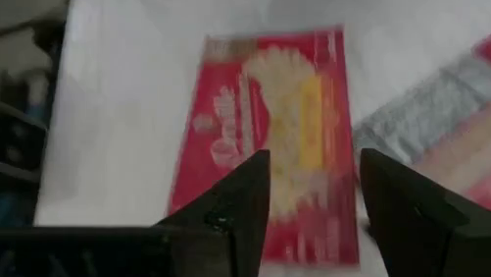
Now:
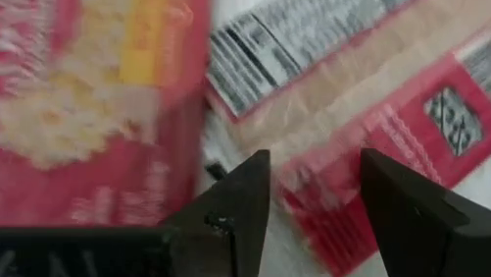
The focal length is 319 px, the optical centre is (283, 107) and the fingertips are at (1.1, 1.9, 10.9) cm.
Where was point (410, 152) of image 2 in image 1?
out of view
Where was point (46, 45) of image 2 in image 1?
[251, 144]
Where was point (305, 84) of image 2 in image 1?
[425, 163]
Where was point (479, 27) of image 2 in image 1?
out of view
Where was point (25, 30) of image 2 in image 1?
[239, 135]
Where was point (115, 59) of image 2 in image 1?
[295, 151]
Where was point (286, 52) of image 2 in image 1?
[408, 140]
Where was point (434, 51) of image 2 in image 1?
out of view
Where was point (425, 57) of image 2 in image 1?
out of view
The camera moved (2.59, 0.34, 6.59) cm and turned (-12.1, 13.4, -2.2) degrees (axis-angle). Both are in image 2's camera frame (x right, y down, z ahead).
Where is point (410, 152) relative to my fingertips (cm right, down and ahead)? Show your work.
Same point in image 1: out of view, so can't triangulate
Depth ≈ 11.4 cm
Right of the camera = (x - centre x) · depth / focal length = (410 - 283) · 11.4 / 319 = 4.5 cm
Down from the camera = (y - centre y) · depth / focal length = (152 - 107) · 11.4 / 319 = 1.6 cm
Offset = (right, down, depth) - fingertips = (4.5, 1.6, 11.4) - (1.1, 1.9, 10.9) = (3.4, -0.3, 0.5) cm
Between the fingers? maybe
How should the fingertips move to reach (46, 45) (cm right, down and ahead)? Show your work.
Same point in image 1: (251, 144)
Lens distortion: small
Without the rotation = (251, 144) rotated by (12.1, -13.4, 2.2) degrees = (172, 73)
Disparity in x = 172 - 46 = 126 px
Pixels from centre = 172 - 283 = -111 px
Depth = (focal length · move right - pixels from centre · move ahead) / disparity = (319 · 2.59 - (-111) · 6.59) / 126 = (826.21 - (-731.49)) / 126 = 1557.7 / 126 = 12.4 cm
Right of the camera = (x - centre x) · depth / focal length = (46 - 283) · 12.4 / 319 = -9.2 cm
Down from the camera = (y - centre y) · depth / focal length = (45 - 107) · 12.4 / 319 = -2.4 cm
Offset = (right, down, depth) - fingertips = (-9.2, -2.4, 12.4) - (1.1, 1.9, 10.9) = (-10.3, -4.3, 1.5) cm
Between the fingers? no
